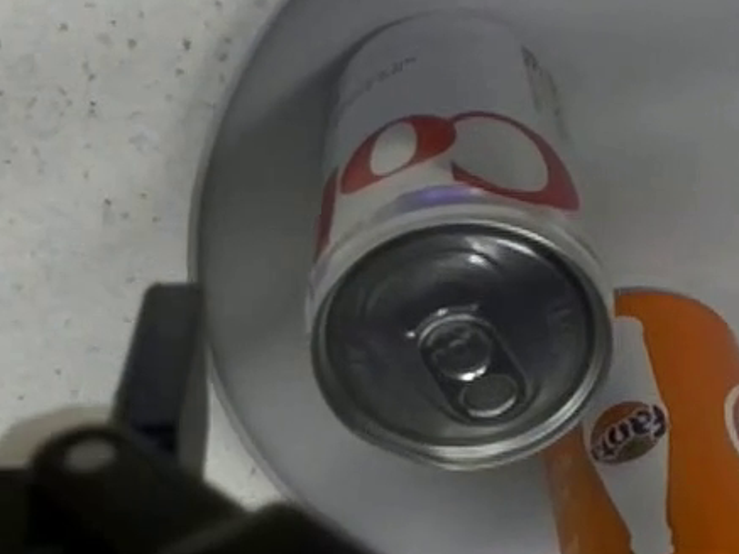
Input: From this photo, how wide is the Coke can @ [455, 274]? No need to be exact.
Output: Something like 2 in.
Input: Depth to the orange can @ [673, 494], please. No need to be exact.
Output: That's 11 in.
Input: distance from camera to the Coke can @ [455, 274]? No need to be exact.
Output: About 9 in from the camera.
